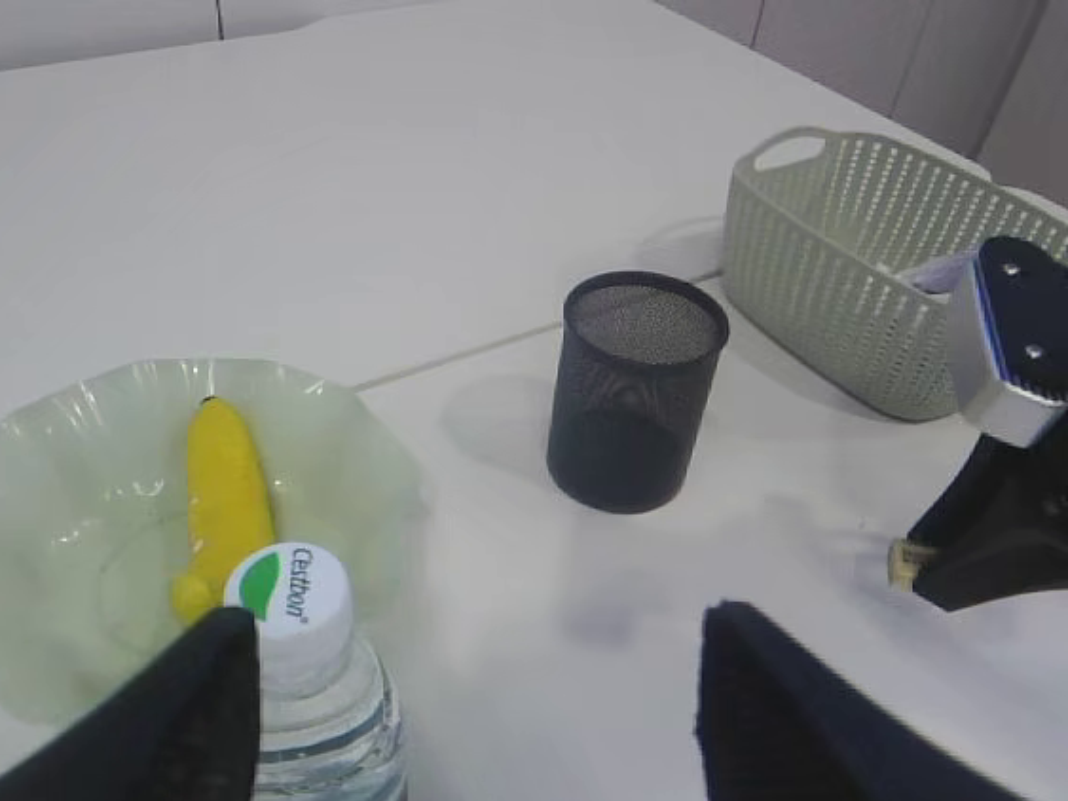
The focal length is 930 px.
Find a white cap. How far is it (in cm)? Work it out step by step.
Position in the image: (294, 587)
Endpoints: (268, 547), (324, 672)
Span in the image = sqrt((324 - 268)^2 + (672 - 547)^2) = 137 px
Actual span: about 3.5 cm
Distance = focal length * actual span / span in the image = 930 * 3.5 / 137 = 23.8 cm
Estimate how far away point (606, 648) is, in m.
0.439
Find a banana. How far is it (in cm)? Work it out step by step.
Position in the image: (230, 526)
Endpoints: (188, 510), (272, 519)
Span in the image = sqrt((272 - 188)^2 + (519 - 510)^2) = 84 px
Actual span: about 4.0 cm
Distance = focal length * actual span / span in the image = 930 * 4.0 / 84 = 44.3 cm
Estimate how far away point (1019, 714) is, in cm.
42.3
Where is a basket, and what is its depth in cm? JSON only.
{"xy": [884, 185], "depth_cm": 67.3}
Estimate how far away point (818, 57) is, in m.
1.494
